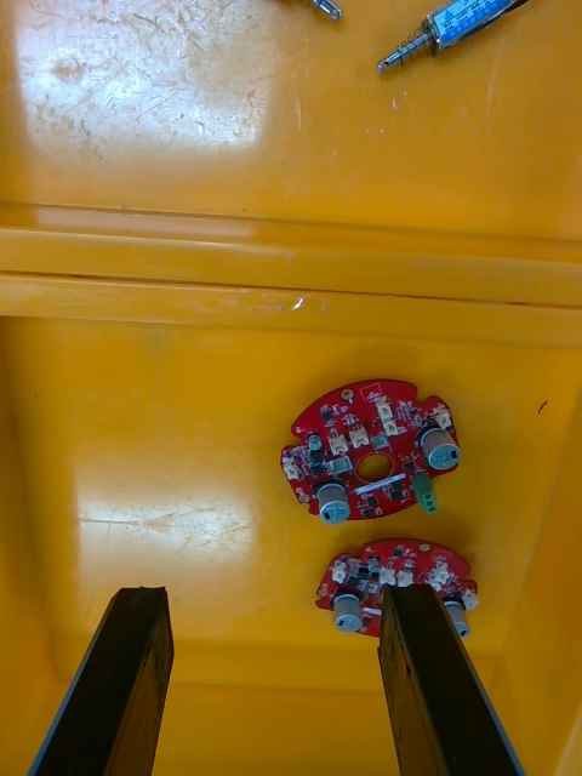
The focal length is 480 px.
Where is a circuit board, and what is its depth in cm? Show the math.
Position in the image: (338, 434)
Opposite edges: (284, 470), (454, 428)
Apparent size = sqrt((454 - 284)**2 + (470 - 428)**2) = 175 px
Real size ~ 9.1 cm
Depth = focal length * real size / apparent size = 480 * 9.1 / 175 = 25.0 cm
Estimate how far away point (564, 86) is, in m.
0.20
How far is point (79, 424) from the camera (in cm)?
25.6
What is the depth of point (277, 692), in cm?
32.4
